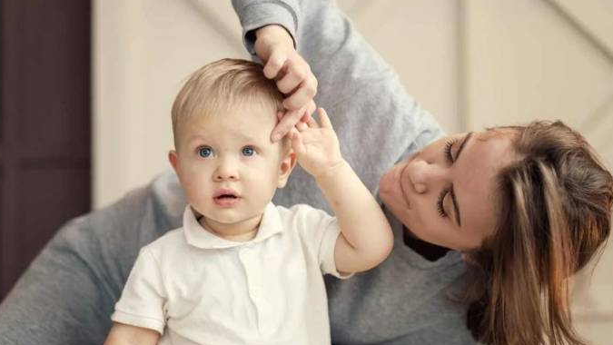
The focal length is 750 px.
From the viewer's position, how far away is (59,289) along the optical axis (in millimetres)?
1315

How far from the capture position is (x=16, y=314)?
4.08 ft

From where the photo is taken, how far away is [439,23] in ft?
6.71

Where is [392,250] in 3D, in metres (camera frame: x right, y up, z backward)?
(0.14, -0.12, -1.21)

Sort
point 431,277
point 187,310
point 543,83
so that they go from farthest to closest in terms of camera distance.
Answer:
point 543,83, point 431,277, point 187,310

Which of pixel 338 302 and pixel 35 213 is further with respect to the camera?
pixel 35 213

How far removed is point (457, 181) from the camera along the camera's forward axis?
1.06 m

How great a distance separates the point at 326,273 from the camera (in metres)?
1.18

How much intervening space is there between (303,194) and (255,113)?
374 mm

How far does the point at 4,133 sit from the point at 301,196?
1364 mm

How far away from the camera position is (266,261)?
101 centimetres

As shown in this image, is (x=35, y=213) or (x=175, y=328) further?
(x=35, y=213)

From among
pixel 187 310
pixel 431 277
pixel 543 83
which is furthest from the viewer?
pixel 543 83

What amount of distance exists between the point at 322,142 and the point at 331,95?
0.32 meters

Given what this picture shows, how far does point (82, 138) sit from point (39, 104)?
16 cm

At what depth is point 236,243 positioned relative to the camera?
100cm

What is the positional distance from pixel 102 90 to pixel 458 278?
1.27 meters

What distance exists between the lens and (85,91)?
227cm

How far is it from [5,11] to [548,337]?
1.86 metres

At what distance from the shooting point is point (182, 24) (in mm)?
2099

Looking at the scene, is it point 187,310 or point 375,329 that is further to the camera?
point 375,329

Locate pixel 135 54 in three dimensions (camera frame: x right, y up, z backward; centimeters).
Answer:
(-48, 33, -210)

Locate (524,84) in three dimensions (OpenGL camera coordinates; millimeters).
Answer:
(594, 239, -2043)
